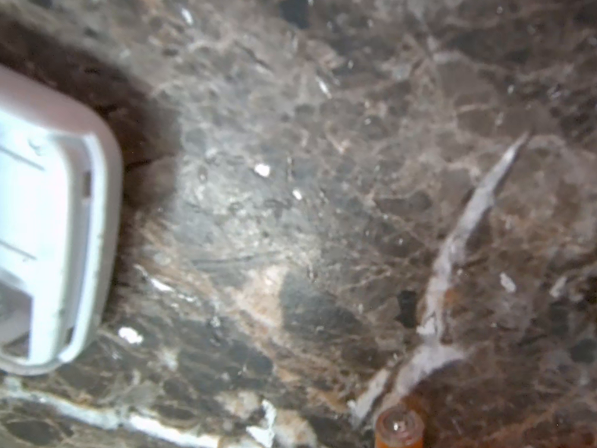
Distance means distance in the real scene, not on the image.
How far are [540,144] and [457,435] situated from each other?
0.217 feet

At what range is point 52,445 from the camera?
0.126m

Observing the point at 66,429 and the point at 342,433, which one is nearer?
the point at 342,433

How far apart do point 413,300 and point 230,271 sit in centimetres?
4.2

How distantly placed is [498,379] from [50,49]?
113mm

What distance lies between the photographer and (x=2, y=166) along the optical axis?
3.96 inches

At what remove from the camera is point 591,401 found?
0.251 ft

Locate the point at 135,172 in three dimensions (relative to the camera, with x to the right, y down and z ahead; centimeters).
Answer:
(-3.3, -1.0, 9.6)

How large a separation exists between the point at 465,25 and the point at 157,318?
9.0 cm

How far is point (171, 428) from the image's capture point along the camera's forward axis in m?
0.112

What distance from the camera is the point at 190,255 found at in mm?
97

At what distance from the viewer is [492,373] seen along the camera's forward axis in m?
0.082

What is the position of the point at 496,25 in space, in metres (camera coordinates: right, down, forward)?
(0.035, -0.033, 0.067)

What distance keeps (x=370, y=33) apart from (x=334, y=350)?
0.063m

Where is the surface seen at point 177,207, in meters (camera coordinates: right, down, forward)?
(-0.025, -0.003, 0.095)

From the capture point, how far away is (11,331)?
10.0cm

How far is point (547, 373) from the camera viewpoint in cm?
7.8

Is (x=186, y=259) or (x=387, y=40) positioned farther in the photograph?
(x=186, y=259)

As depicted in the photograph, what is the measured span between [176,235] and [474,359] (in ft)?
0.235

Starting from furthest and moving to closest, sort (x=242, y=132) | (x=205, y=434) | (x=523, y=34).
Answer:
1. (x=205, y=434)
2. (x=242, y=132)
3. (x=523, y=34)

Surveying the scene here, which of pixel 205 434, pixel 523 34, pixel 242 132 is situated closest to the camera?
pixel 523 34

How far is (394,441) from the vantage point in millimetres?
78

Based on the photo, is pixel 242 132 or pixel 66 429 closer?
pixel 242 132
